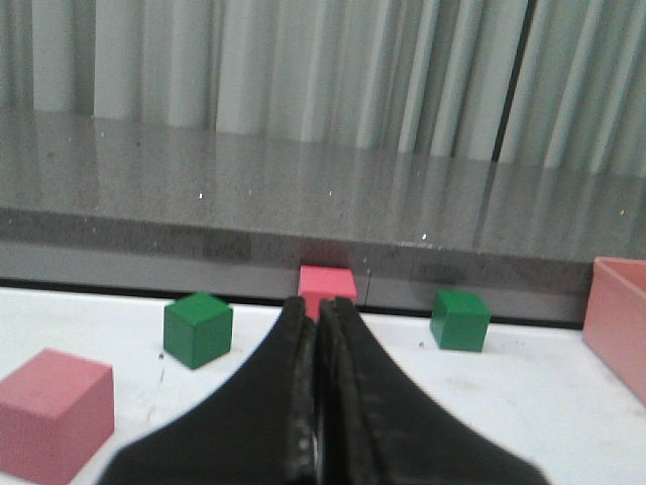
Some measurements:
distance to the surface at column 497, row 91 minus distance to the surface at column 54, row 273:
22.6 inches
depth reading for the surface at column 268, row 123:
46.6 inches
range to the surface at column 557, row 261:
23.6 inches
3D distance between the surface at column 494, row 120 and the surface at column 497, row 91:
2.7 inches
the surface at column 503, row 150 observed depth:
47.8 inches
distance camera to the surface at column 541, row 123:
47.6 inches
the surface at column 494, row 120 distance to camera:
46.6 inches
